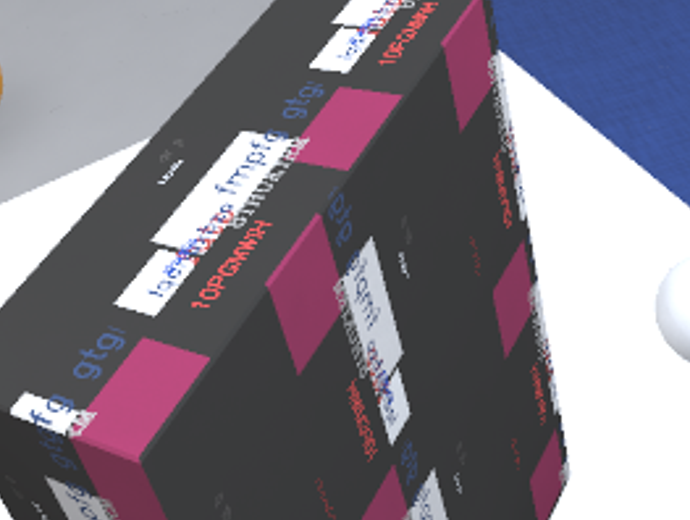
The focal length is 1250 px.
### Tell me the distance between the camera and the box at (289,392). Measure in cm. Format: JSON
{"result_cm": 28.0}

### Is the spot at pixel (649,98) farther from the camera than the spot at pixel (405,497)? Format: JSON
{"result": true}

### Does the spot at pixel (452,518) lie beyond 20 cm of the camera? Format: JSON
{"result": true}

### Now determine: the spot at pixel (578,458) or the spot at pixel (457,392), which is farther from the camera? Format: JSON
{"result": "spot at pixel (578,458)"}

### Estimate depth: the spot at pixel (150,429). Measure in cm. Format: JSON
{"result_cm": 24.0}

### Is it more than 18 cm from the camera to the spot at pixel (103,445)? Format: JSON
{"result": true}

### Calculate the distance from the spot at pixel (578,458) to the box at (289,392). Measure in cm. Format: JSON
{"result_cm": 21.9}

